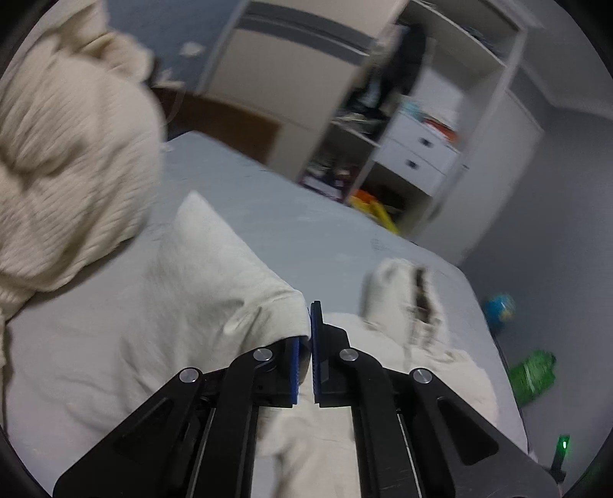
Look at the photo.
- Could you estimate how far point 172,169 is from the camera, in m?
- Its depth is about 0.678 m.
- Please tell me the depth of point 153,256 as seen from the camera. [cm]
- It's roughly 40.0 cm from the lens.
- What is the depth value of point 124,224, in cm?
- 33.2 cm or so.
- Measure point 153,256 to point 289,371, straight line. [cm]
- Best guess: 44.7 cm.
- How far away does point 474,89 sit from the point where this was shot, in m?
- Depth: 1.270 m.
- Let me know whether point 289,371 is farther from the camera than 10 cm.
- No.
